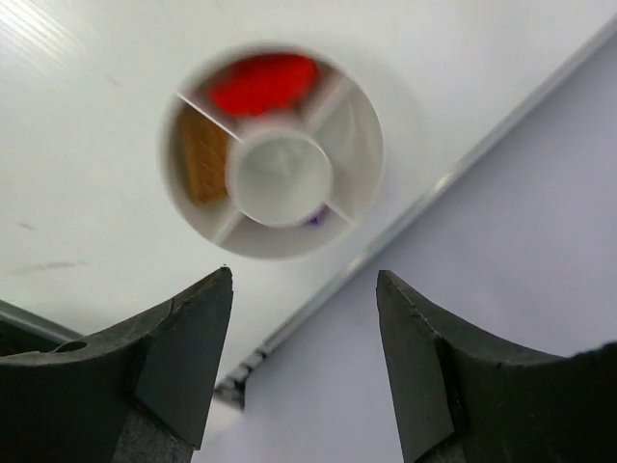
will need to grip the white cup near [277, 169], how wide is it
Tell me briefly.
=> To grasp the white cup near [277, 169], the gripper must open about 0.061 m.
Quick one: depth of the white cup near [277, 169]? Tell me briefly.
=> From the viewpoint of this photo, the white cup near [277, 169] is 0.253 m away.
